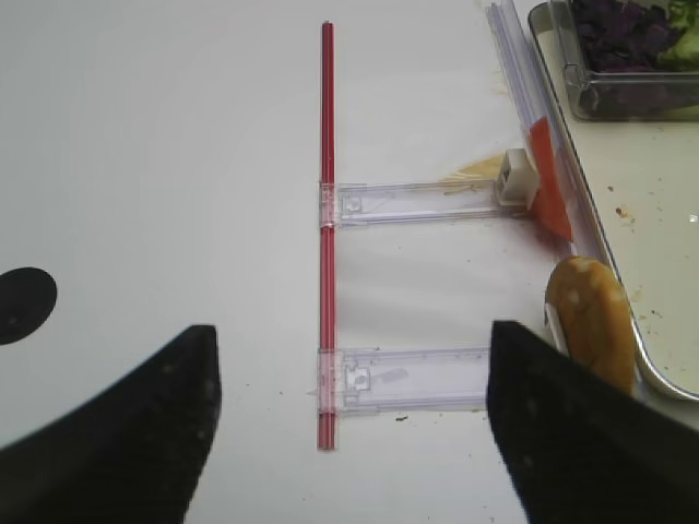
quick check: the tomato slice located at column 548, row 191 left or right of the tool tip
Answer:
Right
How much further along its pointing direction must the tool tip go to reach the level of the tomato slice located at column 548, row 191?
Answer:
23 cm
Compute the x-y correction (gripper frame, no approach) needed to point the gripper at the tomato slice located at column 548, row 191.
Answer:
Right 13 cm and down 3 cm
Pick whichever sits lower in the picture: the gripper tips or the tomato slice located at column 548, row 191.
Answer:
The gripper tips
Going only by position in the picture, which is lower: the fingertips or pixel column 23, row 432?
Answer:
Pixel column 23, row 432
